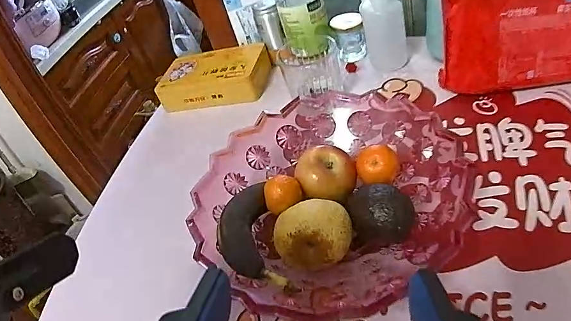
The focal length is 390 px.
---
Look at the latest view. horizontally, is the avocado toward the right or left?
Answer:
right
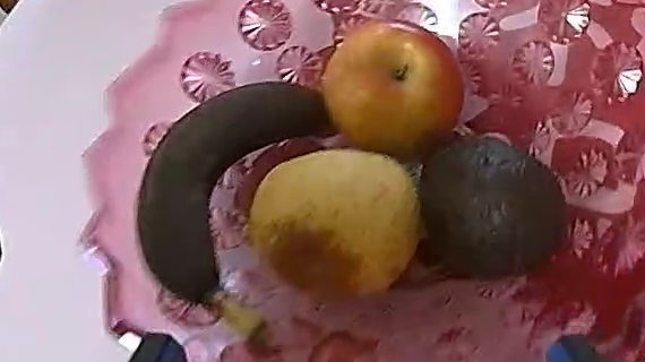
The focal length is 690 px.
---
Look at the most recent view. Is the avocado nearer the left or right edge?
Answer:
right
